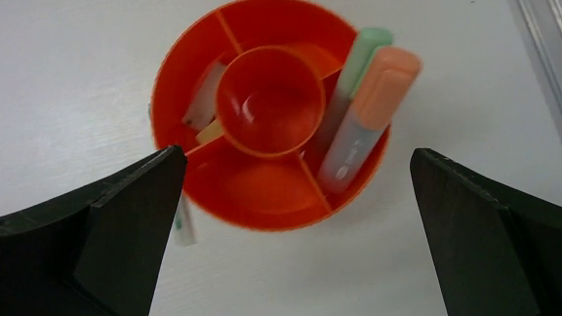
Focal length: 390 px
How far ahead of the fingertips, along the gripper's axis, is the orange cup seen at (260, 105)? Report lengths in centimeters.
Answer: 10.8
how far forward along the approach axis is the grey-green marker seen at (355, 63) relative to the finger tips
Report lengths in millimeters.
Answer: 70
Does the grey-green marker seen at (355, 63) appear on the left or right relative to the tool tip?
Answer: right
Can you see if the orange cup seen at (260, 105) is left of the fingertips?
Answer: yes
